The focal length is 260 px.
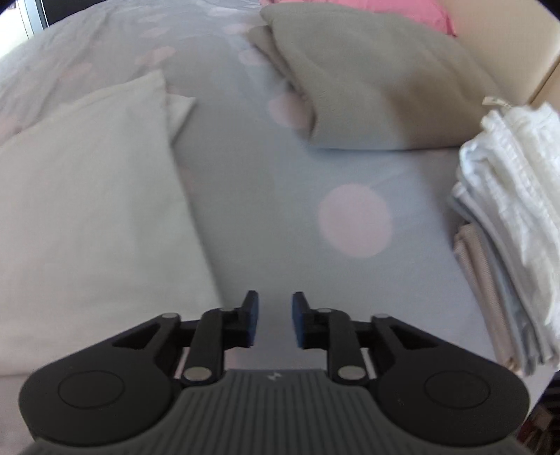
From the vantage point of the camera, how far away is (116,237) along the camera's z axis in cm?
18.8

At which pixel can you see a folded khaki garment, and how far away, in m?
[368, 88], 0.246 m

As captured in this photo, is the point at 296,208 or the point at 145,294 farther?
the point at 296,208

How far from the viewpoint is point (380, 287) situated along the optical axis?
20.0cm

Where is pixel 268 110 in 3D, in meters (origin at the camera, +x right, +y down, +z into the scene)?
(-0.010, -0.144, 0.278)

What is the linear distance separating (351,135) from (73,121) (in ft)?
1.156

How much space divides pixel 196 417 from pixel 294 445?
20mm

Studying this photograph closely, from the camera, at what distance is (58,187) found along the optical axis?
0.667 ft

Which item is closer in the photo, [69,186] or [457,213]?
[69,186]

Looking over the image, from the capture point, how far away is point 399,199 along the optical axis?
0.242 metres

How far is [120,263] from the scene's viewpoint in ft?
0.589

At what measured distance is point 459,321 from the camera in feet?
0.633

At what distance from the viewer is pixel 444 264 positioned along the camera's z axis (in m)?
0.217

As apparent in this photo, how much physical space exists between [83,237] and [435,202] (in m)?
0.351

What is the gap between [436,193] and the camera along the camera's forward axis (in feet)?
0.835

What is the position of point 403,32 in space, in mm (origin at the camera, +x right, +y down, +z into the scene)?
(218, -350, 308)

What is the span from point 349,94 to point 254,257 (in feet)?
0.611

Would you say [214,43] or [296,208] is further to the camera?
[214,43]
